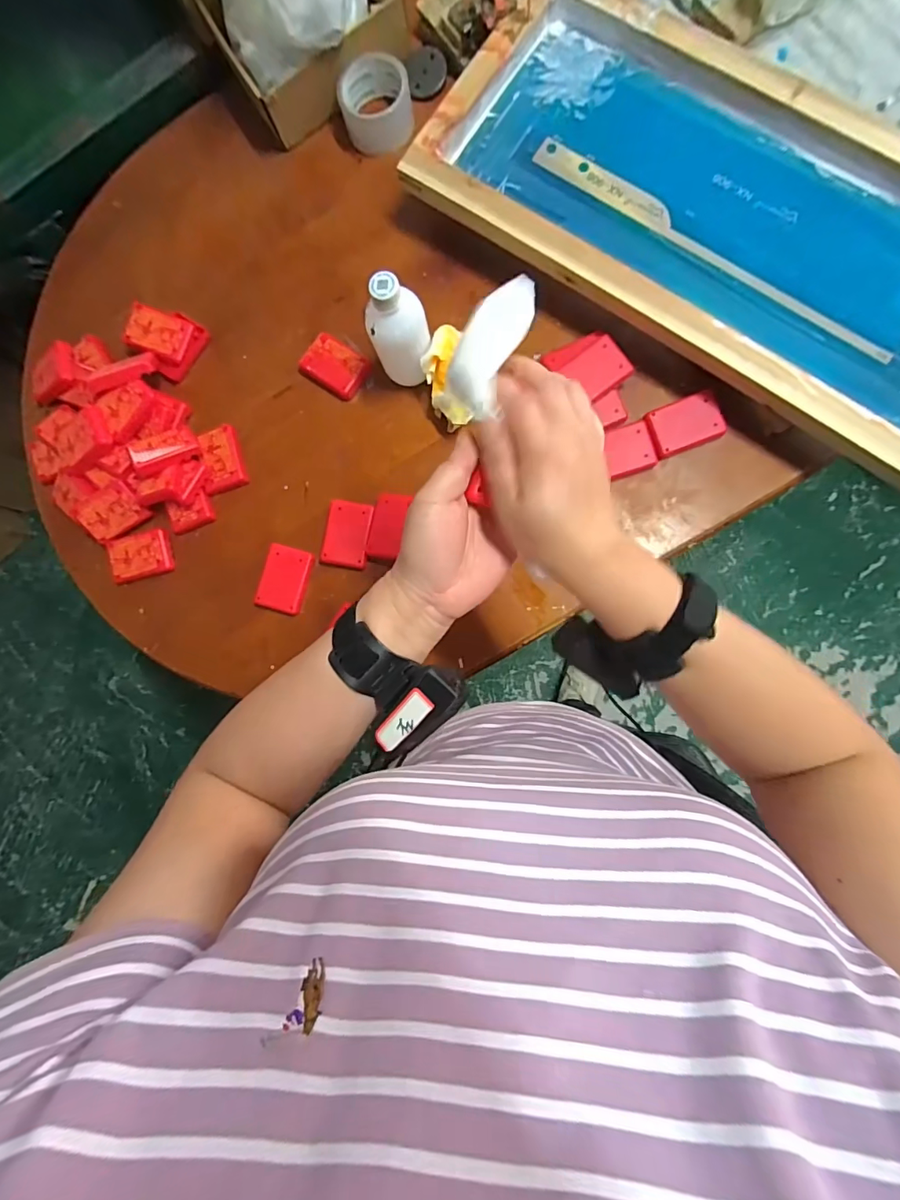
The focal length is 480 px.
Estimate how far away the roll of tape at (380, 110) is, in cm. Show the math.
Endpoints: (375, 52), (375, 155)
Real size ≈ 13.2 cm
Size in pixels = 155 − 52 = 103 px
Distance = focal length × real size ÷ size in pixels = 480 × 13.2 ÷ 103 = 61.5 cm
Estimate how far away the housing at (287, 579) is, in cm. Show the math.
Endpoints: (293, 548), (275, 612)
Real size ≈ 8.3 cm
Size in pixels = √((293 − 275)² + (612 − 548)²) = 66 px
Distance = focal length × real size ÷ size in pixels = 480 × 8.3 ÷ 66 = 60.4 cm
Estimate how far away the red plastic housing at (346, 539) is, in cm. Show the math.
Endpoints: (352, 502), (342, 567)
Real size ≈ 8.2 cm
Size in pixels = √((352 − 342)² + (567 − 502)²) = 66 px
Distance = focal length × real size ÷ size in pixels = 480 × 8.2 ÷ 66 = 59.6 cm
